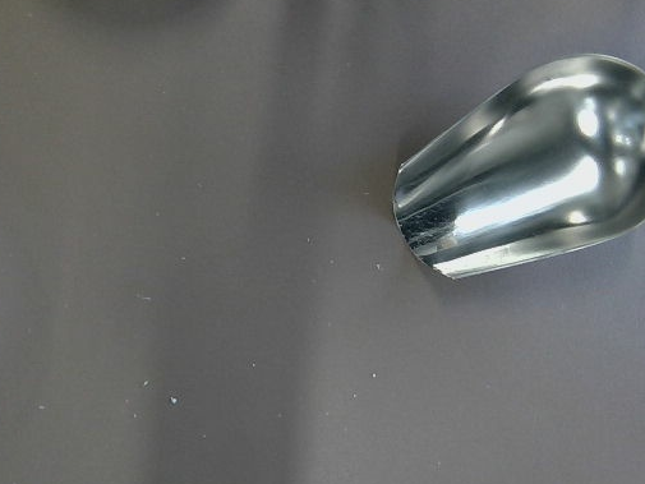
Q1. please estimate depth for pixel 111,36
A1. 14.0 inches

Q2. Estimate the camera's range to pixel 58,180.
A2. 14.0 inches

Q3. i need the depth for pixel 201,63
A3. 13.8 inches

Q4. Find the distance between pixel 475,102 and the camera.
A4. 13.4 inches

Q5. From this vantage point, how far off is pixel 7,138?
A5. 14.1 inches

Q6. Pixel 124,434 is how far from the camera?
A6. 13.7 inches

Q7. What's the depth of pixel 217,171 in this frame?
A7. 13.7 inches

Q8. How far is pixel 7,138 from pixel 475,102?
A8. 11.0 inches

